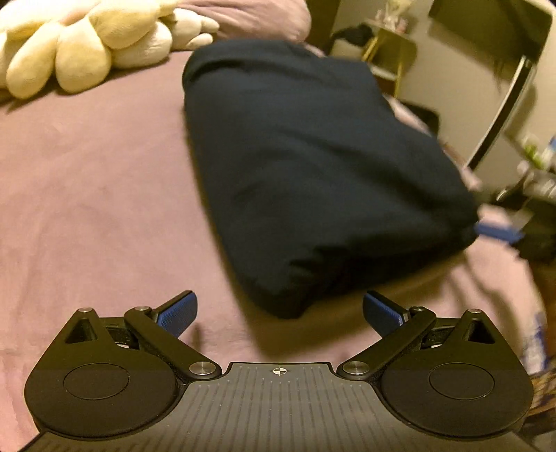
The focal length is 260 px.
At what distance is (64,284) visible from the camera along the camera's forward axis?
14.2cm

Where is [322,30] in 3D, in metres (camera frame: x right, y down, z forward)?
(0.549, -2.532, 2.543)

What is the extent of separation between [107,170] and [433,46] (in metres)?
2.294

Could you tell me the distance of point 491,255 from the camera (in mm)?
272

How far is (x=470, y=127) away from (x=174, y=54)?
1877mm

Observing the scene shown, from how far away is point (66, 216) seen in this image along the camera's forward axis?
0.183 meters

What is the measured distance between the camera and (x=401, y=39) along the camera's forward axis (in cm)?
155.0

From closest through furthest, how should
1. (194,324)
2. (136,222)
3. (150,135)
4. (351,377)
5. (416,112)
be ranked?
(351,377) < (194,324) < (136,222) < (150,135) < (416,112)

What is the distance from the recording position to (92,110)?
33.5cm

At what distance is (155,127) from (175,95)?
122 millimetres

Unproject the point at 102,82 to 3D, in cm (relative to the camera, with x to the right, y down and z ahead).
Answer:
(-40.3, -33.7, 42.1)

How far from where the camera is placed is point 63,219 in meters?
0.179

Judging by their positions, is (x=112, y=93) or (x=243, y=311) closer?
(x=243, y=311)

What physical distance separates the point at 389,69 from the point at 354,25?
2.764 feet

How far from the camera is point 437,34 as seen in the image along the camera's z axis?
1309mm

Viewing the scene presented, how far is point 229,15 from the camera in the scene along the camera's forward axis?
2.038ft

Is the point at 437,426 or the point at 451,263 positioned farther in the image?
the point at 451,263

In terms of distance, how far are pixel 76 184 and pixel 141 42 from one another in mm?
439

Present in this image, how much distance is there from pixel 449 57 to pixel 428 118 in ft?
1.872

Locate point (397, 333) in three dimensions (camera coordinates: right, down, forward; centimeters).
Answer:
(3.9, 3.4, 7.6)

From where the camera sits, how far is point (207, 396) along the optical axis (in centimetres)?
5.1

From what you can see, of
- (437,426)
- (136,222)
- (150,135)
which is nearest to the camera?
(437,426)

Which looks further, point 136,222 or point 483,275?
point 483,275
